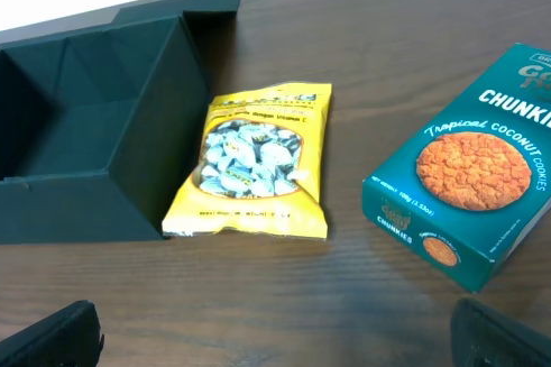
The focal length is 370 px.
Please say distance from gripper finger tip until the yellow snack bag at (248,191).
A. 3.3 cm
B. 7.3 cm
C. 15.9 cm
C. 15.9 cm

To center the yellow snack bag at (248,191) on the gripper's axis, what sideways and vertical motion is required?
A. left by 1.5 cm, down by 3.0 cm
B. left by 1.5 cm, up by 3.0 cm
A. left by 1.5 cm, down by 3.0 cm

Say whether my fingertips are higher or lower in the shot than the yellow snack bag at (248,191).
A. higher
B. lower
B. lower

